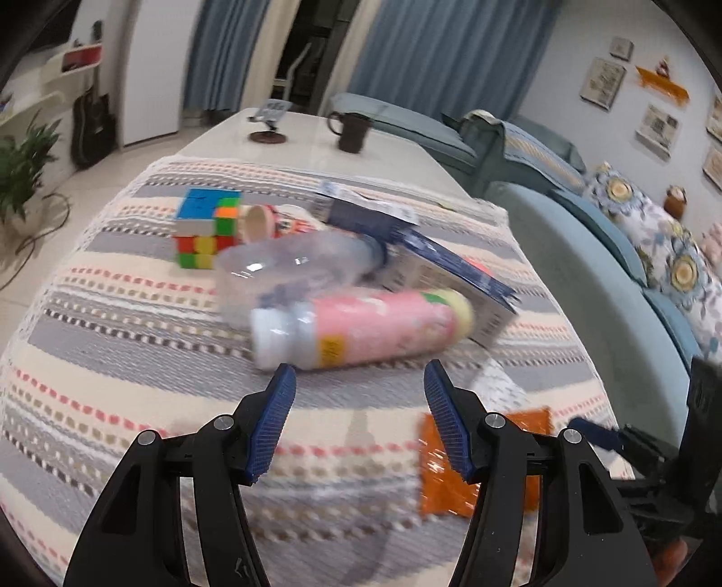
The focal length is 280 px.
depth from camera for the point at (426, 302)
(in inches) 8.1 inches
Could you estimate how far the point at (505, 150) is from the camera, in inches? 38.7 inches
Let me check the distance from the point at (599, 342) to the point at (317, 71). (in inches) 127.2 inches
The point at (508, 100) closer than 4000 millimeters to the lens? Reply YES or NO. YES
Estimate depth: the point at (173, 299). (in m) 0.192 meters
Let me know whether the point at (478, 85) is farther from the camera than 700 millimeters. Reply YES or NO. YES
